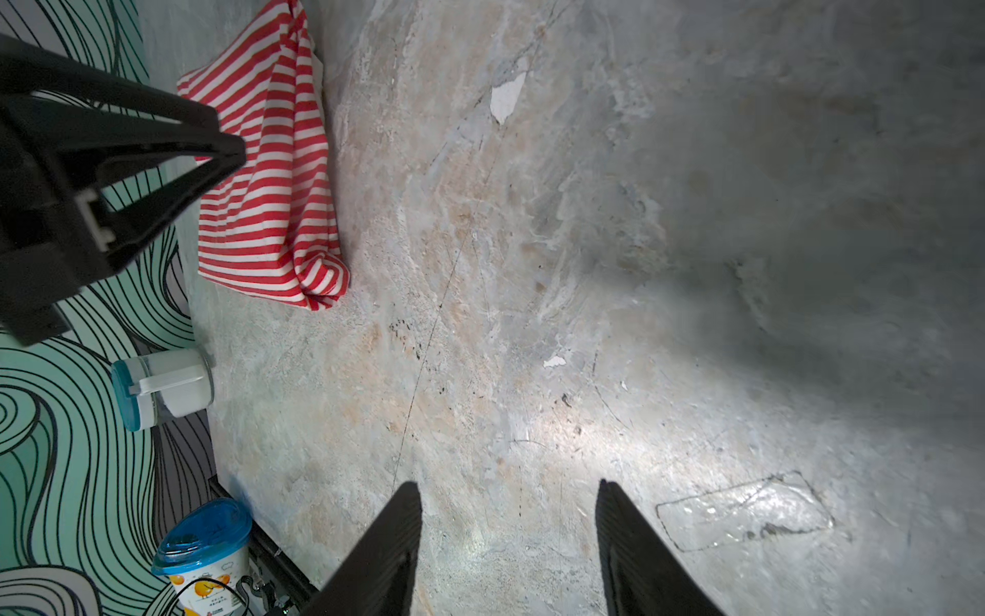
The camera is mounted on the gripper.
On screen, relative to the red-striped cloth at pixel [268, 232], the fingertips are lower.
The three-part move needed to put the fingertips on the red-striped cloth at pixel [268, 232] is 15.0 centimetres to the left, 2.5 centimetres up and 15.9 centimetres forward.
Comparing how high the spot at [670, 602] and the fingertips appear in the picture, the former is lower.
